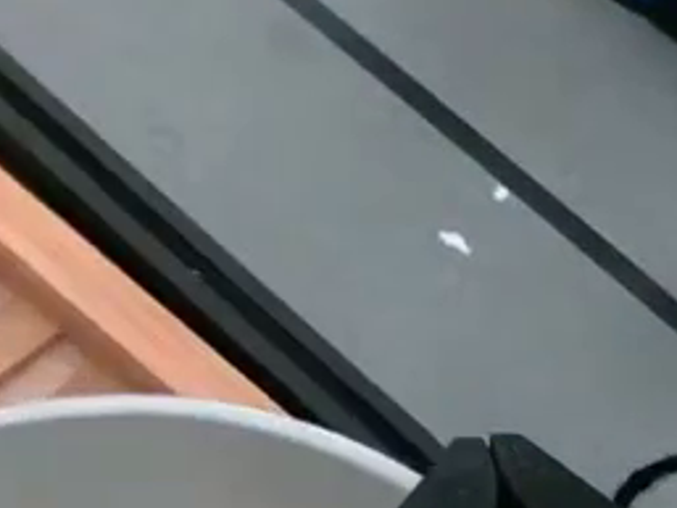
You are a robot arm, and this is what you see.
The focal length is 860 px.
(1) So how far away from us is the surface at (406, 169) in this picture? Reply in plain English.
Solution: Relative to the camera, the surface at (406, 169) sits at a depth of 1.476 meters.
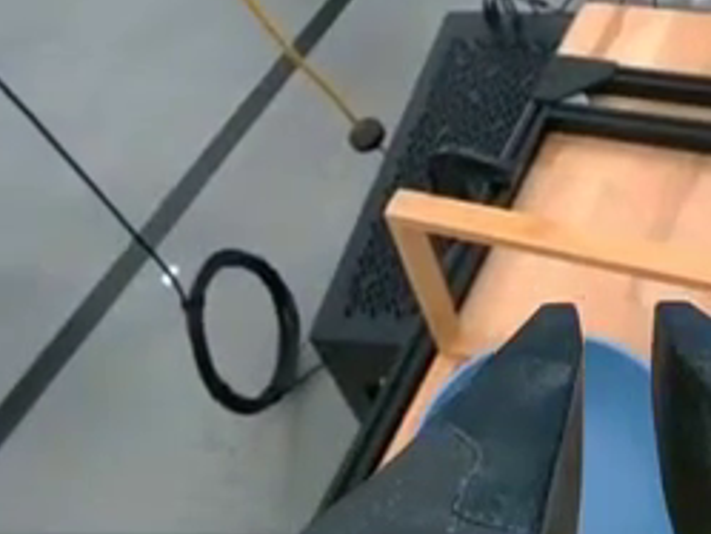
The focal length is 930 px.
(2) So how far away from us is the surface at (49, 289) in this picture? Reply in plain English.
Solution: Relative to the camera, the surface at (49, 289) sits at a depth of 2.068 meters.
